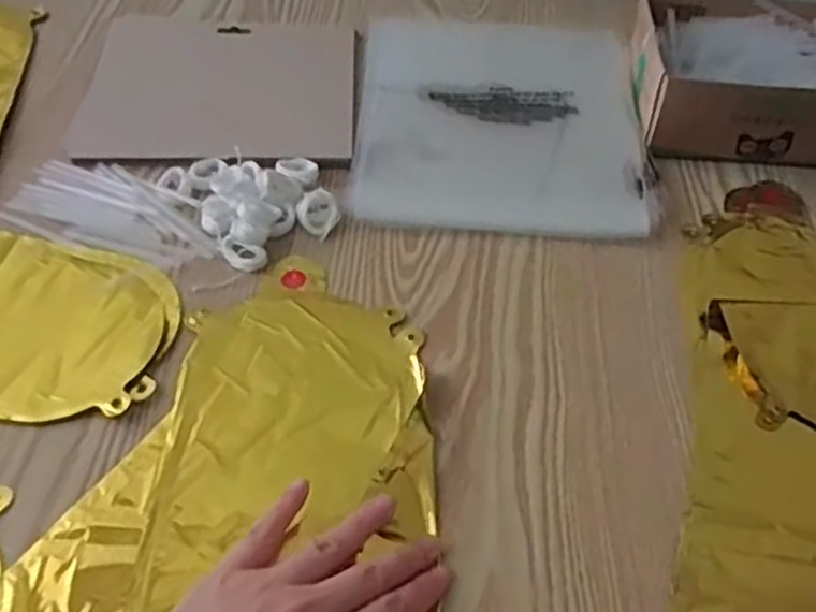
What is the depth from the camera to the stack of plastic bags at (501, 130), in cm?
62.5
